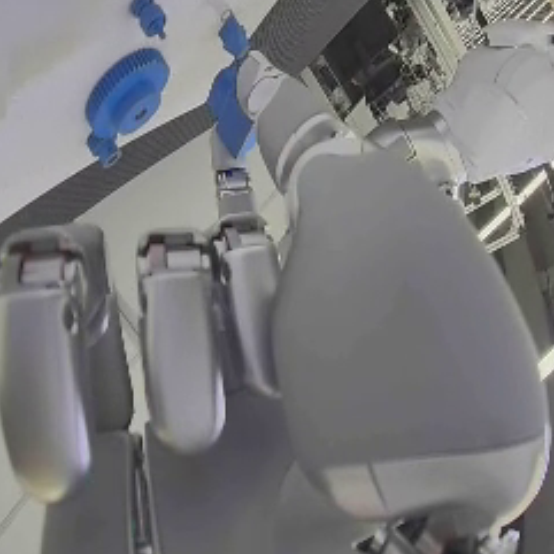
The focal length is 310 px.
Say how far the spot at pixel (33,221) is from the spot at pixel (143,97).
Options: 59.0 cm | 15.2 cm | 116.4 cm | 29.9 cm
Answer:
15.2 cm
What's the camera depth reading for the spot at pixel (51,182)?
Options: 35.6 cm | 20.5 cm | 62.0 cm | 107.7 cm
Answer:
20.5 cm
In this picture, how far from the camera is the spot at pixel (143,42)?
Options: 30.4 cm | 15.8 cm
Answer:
15.8 cm
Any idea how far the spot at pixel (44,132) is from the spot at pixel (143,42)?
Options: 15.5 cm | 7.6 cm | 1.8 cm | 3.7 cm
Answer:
7.6 cm
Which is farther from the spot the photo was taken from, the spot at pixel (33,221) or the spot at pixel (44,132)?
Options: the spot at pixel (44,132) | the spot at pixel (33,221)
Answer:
the spot at pixel (33,221)
